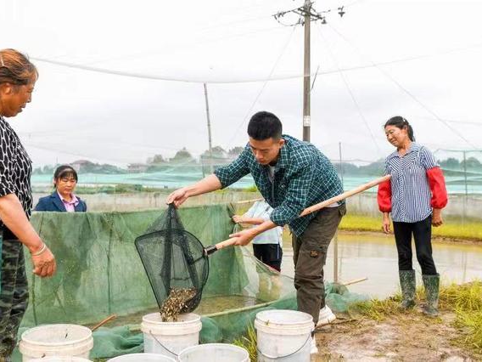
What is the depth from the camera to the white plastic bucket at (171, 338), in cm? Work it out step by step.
Opposite edges: (140, 328), (201, 328)
Physical size parallel to the image plane: about 34.4 cm
Size in pixels = 201 - 140 = 61 px
Focal length: about 550 px
Depth = focal length * physical size / size in pixels = 550 * 34.4 / 61 = 310.2 cm
